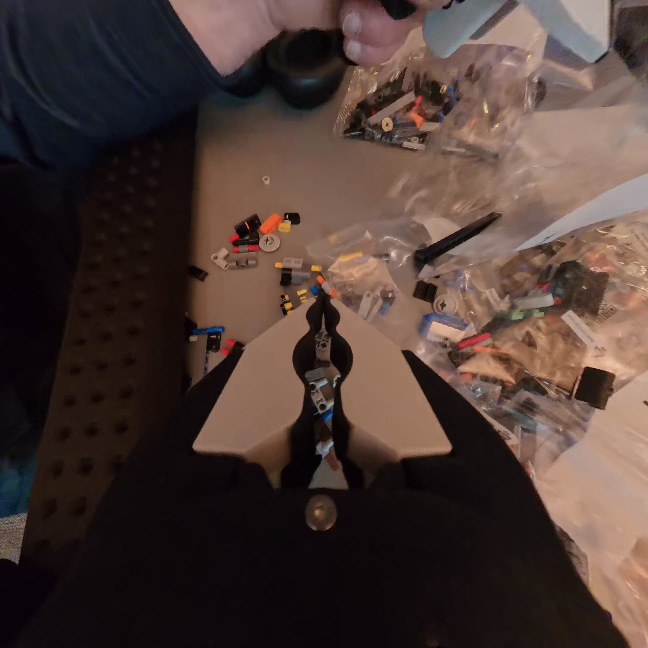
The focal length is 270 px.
The z-distance from the camera to the dark studded mat located at (115, 280) is 0.215 m.
Straight-line distance, the dark studded mat located at (115, 280) to the grey table located at (280, 168): 0.186 m.
The grey table located at (280, 168) sits deeper in the scene than the spot at pixel (244, 433), by 0.214 m.
From the look of it, the spot at pixel (349, 437) is 0.071 m from the camera.
The spot at pixel (158, 113) sits 0.232 m from the camera.
Weighing the spot at pixel (152, 379) against the spot at pixel (71, 190) for camera distance, the nearer is the spot at pixel (152, 379).
The estimated depth of the spot at pixel (505, 349) from the camera is 0.192 m.
